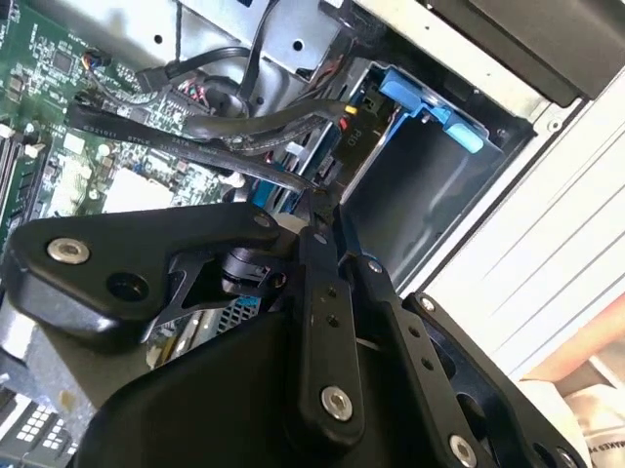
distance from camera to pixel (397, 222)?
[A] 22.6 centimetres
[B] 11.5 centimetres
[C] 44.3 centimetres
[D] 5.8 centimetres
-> [A]
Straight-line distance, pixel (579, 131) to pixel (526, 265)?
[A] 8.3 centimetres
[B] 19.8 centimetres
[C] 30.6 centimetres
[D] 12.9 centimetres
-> [D]
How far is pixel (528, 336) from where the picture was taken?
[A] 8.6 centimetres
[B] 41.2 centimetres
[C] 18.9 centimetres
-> [B]
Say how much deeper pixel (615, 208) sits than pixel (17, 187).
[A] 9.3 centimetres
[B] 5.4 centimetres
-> [B]
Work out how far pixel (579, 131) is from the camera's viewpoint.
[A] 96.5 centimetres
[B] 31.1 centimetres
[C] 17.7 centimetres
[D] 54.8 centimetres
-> [B]
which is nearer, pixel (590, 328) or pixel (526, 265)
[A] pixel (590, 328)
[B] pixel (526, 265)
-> [B]
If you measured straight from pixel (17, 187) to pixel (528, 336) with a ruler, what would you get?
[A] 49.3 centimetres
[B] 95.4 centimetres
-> [A]
